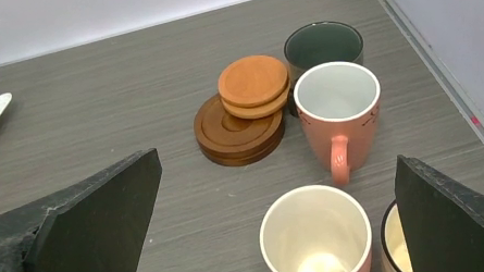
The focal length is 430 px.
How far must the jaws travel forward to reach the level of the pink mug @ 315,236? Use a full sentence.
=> The forward offset of the pink mug @ 315,236 from the gripper's fingertips along the gripper's pointing direction is 7.2 centimeters.
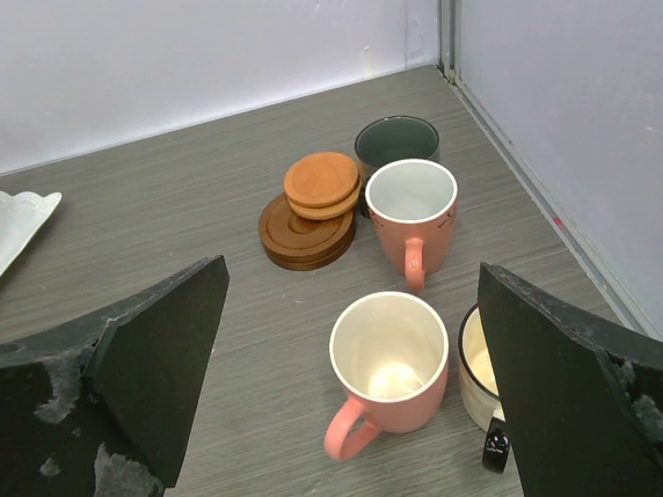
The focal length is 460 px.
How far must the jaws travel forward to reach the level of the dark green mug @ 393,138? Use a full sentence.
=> The forward offset of the dark green mug @ 393,138 from the gripper's fingertips along the gripper's pointing direction is 31.5 centimeters.
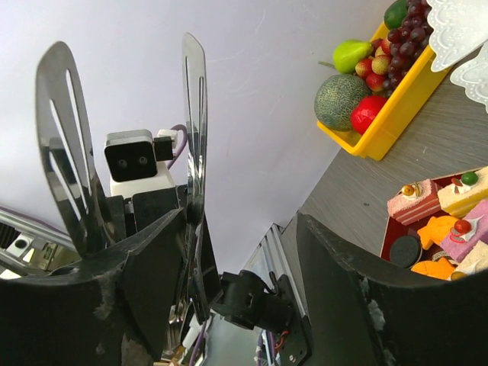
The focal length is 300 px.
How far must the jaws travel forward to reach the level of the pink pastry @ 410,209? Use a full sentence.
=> The forward offset of the pink pastry @ 410,209 from the gripper's fingertips along the gripper's pointing direction is 13.8 centimeters.
